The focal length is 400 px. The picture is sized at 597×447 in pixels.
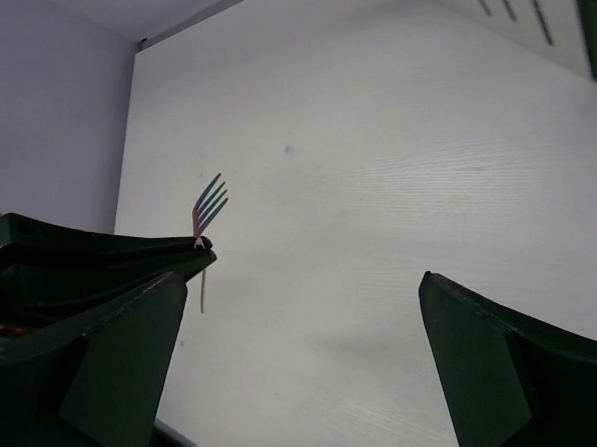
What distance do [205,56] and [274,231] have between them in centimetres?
36.1

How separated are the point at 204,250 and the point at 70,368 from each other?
0.20 m

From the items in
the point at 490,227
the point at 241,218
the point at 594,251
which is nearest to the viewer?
the point at 594,251

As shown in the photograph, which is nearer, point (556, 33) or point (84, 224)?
point (556, 33)

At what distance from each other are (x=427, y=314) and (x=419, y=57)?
0.36m

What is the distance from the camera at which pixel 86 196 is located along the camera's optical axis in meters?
0.82

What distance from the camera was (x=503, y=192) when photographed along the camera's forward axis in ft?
1.16

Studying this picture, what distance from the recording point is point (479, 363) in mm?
97

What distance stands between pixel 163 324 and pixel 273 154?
0.44m

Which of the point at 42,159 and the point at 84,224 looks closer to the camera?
the point at 42,159

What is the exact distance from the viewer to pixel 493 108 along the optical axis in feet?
1.20

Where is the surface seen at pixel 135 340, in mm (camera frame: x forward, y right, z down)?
(107, -45, 32)

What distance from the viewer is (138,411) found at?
0.11m

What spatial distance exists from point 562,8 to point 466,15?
6.16 inches

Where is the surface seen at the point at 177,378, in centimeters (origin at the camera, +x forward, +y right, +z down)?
(63.2, -19.4, 25.0)

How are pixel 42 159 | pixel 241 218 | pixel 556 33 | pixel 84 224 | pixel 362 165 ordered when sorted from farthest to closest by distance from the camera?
pixel 84 224 > pixel 42 159 > pixel 241 218 > pixel 362 165 > pixel 556 33

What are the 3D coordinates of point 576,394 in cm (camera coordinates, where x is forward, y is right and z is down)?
(6.2, 4.4, 2.7)

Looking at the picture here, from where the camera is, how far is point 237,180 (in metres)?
0.59

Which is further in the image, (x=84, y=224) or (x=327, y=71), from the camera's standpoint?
(x=84, y=224)

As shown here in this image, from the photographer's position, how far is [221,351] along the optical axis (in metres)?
0.57

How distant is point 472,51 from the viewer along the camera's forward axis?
384 millimetres

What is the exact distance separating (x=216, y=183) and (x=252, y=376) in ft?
0.95

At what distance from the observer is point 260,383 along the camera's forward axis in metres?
0.51
